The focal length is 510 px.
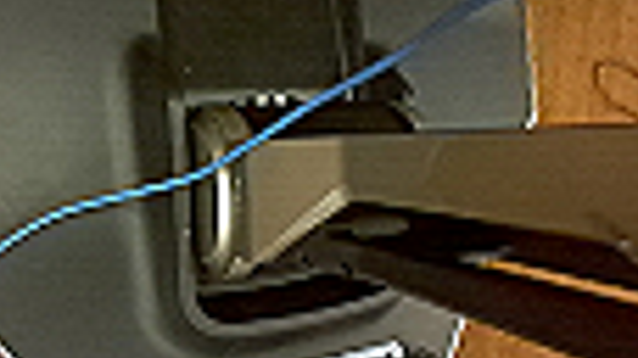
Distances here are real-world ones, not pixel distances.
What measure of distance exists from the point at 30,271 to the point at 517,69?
508 millimetres

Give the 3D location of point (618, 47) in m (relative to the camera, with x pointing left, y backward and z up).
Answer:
(-0.616, -1.144, 0.272)

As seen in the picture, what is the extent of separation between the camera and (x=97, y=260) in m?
0.336

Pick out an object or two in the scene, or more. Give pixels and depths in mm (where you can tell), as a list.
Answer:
- grey robot panel (2, 148): 316 mm
- thin blue cable (75, 209)

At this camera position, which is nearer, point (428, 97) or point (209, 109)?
point (209, 109)

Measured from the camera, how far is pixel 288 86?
0.458 meters

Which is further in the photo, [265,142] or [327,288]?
[327,288]

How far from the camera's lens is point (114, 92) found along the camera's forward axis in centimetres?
35.0

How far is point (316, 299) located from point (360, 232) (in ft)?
0.504

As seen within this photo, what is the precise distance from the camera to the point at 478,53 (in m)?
0.548

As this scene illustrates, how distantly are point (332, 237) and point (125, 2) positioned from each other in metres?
0.235

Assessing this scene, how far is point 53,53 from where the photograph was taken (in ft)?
1.101

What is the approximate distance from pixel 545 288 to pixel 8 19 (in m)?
0.349

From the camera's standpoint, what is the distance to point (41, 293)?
0.320 meters

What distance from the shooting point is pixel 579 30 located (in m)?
1.076

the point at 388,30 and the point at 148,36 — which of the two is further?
the point at 388,30

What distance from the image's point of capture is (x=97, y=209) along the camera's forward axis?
1.103 ft

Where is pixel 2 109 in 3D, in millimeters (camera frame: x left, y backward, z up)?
(209, -318, 47)
